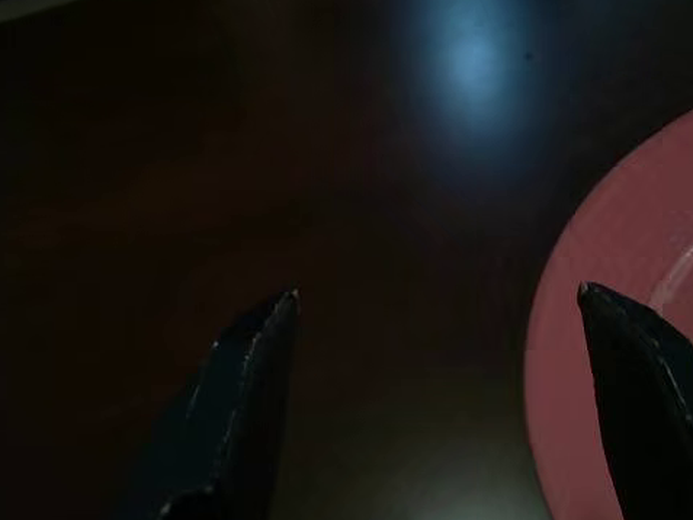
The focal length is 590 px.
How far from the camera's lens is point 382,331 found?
22.0 cm

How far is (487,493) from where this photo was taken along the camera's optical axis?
0.597 ft

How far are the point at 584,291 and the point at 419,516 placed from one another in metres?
0.107

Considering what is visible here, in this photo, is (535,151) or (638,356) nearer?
(638,356)

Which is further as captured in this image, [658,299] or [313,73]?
[313,73]

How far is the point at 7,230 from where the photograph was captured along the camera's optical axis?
305 mm

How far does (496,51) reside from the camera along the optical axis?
0.291 meters

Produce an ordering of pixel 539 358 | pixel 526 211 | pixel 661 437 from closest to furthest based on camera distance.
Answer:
pixel 661 437
pixel 539 358
pixel 526 211

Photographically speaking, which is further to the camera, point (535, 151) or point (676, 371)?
point (535, 151)

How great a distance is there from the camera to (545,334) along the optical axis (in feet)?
0.537

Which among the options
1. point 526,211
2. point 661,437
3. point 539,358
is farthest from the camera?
point 526,211

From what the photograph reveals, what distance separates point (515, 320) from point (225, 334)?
144 mm

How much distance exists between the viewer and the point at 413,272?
231 mm

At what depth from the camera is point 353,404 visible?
0.682 feet

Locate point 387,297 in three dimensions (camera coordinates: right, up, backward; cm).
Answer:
(1.6, -1.4, -22.8)

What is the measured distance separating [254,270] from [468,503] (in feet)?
0.408

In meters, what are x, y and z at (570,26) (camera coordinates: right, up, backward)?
(0.113, 0.118, -0.288)

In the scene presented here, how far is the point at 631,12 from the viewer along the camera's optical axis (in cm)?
28.3

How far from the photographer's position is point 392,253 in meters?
0.238

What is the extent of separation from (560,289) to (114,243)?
0.202 m

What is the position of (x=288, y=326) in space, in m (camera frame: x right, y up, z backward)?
(-0.010, -0.011, -0.102)

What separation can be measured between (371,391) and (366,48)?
19.2 cm

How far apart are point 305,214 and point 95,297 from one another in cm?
9.9
